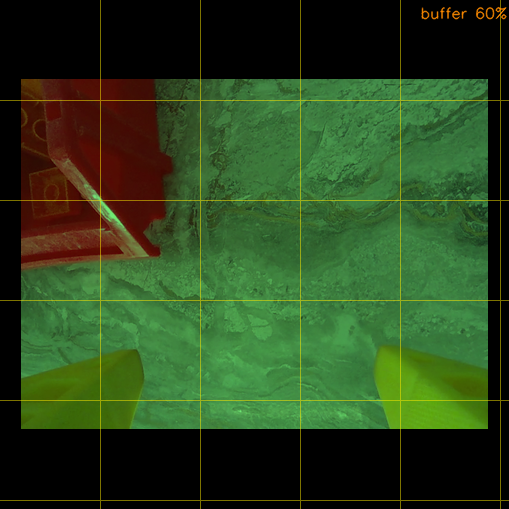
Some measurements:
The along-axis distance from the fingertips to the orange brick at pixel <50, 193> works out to 12.1 centimeters.
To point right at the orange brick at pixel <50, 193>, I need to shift 13.9 centimeters to the left and 2.8 centimeters up.
